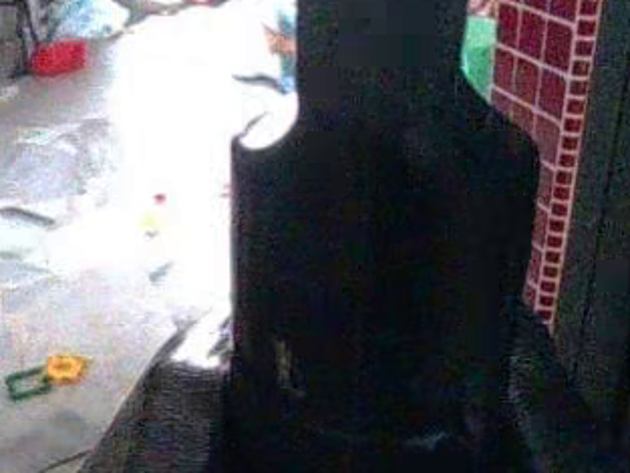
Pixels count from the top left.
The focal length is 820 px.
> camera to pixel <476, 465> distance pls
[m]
0.064
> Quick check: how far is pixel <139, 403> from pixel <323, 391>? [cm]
2.1
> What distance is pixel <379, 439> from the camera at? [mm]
60
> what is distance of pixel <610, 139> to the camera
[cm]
83.9
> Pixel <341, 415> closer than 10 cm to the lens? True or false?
True
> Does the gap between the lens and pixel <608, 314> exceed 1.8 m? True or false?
False
